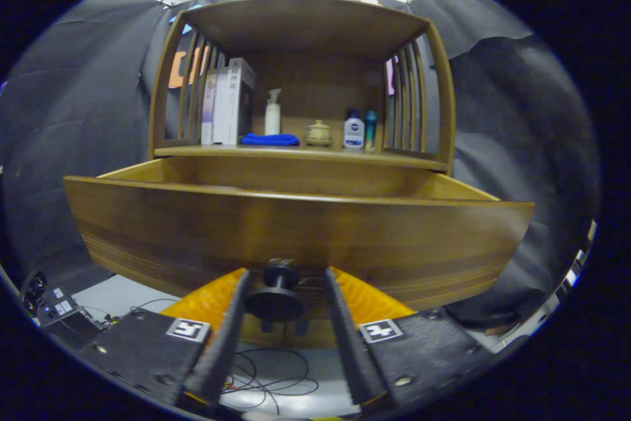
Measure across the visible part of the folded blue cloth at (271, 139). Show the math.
Physical size ≈ 14.6 cm
Opposite edges: (241, 139), (299, 140)
Size in pixels = √((299 − 241)² + (140 − 139)²) = 58 px
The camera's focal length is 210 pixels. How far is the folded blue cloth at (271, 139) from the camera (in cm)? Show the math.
Distance from the camera = focal length × physical size / size in pixels = 210 × 14.6 / 58 = 52.9 cm
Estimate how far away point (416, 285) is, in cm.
14.8
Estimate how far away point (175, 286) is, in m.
0.163
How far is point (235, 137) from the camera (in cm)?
50.7
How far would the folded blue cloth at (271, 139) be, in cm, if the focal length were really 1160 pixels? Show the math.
Distance from the camera = focal length × physical size / size in pixels = 1160 × 14.6 / 58 = 292.0 cm
